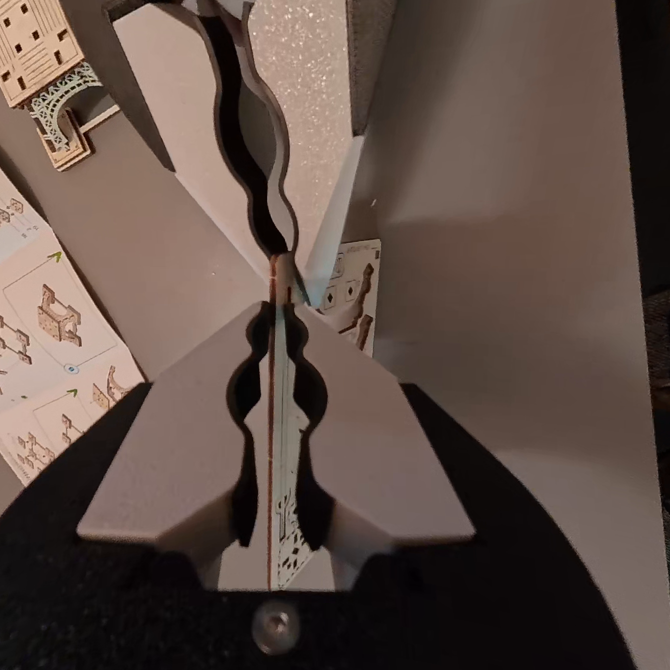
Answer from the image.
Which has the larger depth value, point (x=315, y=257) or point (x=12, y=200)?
point (x=12, y=200)
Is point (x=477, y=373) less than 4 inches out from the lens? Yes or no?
no
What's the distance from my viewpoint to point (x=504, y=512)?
about 2.8 inches
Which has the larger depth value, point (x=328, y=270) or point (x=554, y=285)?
point (x=554, y=285)
